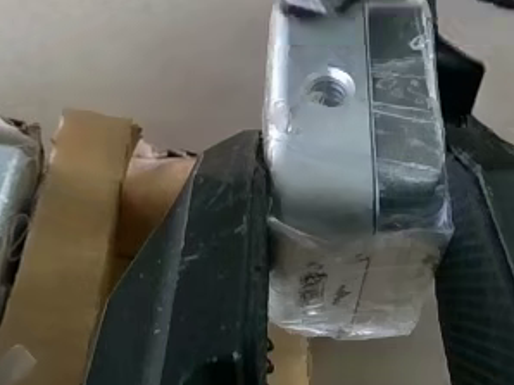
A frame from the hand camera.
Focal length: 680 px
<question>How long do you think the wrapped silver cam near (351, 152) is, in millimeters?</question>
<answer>about 48 mm</answer>
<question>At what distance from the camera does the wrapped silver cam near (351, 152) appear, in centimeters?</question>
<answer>about 8 cm</answer>
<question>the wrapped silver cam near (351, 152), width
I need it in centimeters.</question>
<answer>about 2 cm</answer>
